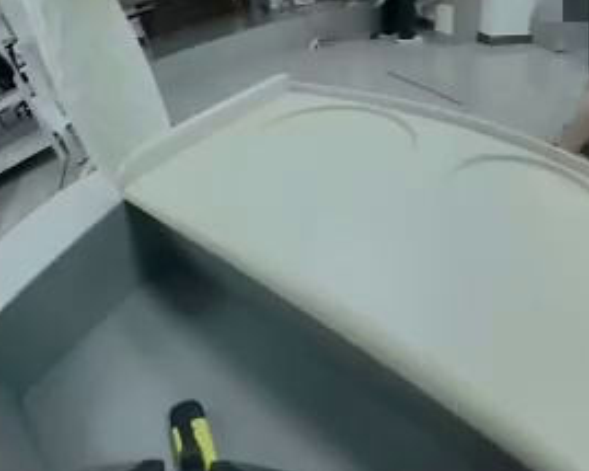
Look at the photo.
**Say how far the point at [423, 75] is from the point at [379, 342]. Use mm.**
2555 mm

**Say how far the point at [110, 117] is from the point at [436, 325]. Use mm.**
234 mm

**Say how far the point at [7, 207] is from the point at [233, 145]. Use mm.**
2406 mm

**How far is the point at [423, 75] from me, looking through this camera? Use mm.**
2228 mm

